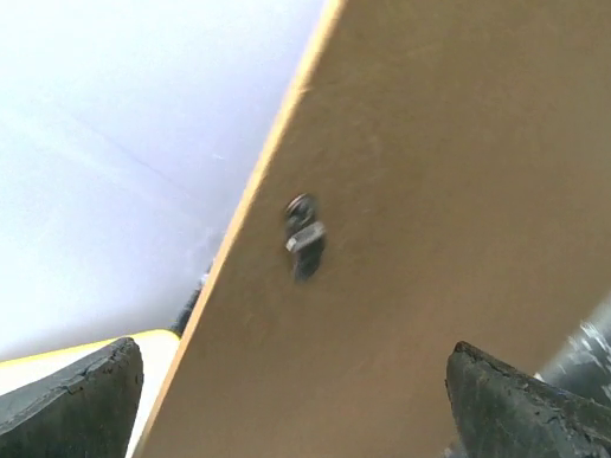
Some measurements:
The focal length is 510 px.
How far is the brown backing board near (486, 150) laterally from where the fingertips are? -> 0.054 m right
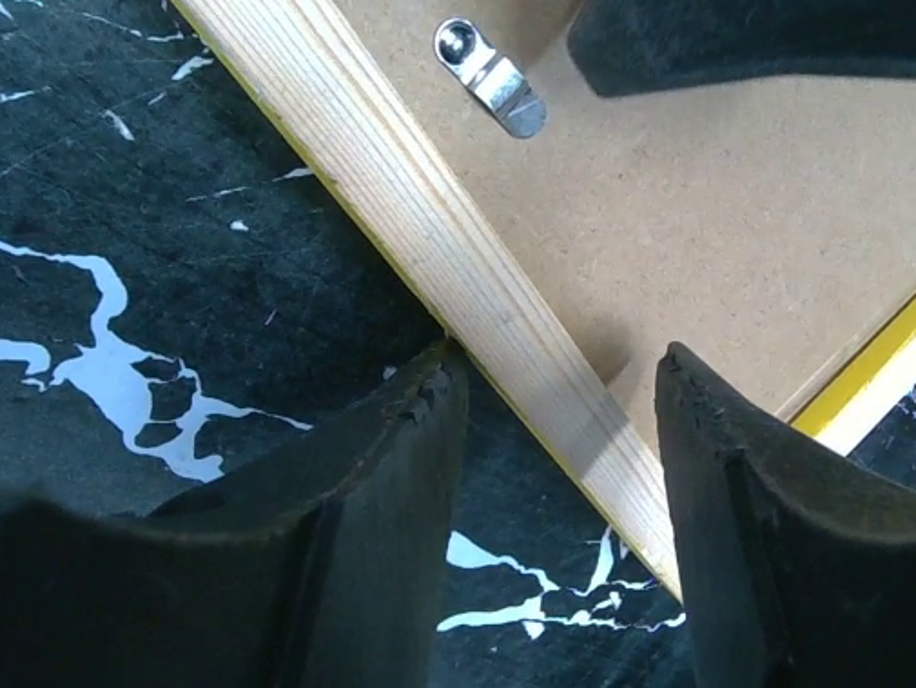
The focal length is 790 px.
How far is the small metal clip near (483, 69) laterally from where the fingertips are? -> 0.011 m left
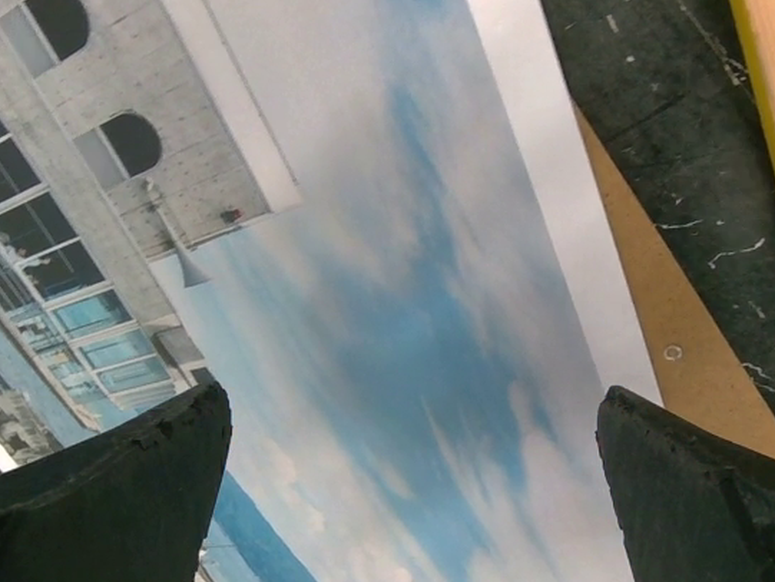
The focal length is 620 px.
How far is the pane near (29, 228) laterally from where the fingertips are? -> 0.130 m left
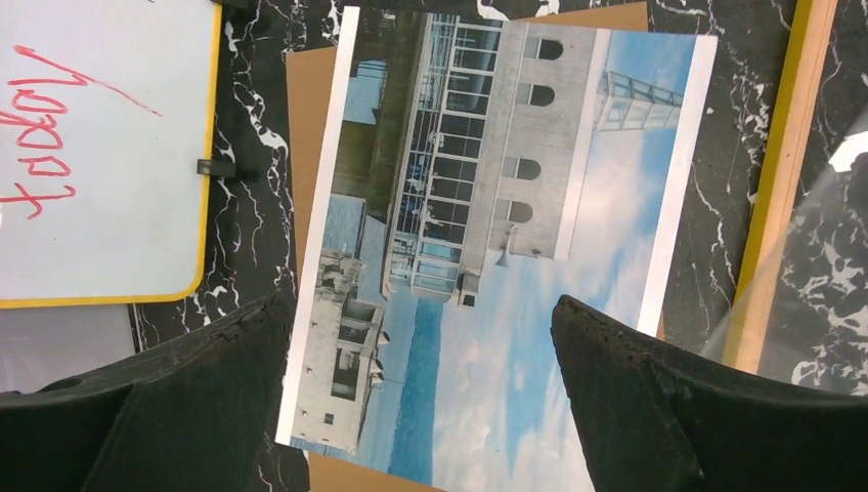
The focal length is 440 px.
How far is the pane near (465, 82) laterally from where the fingertips are? -> 0.035 m right
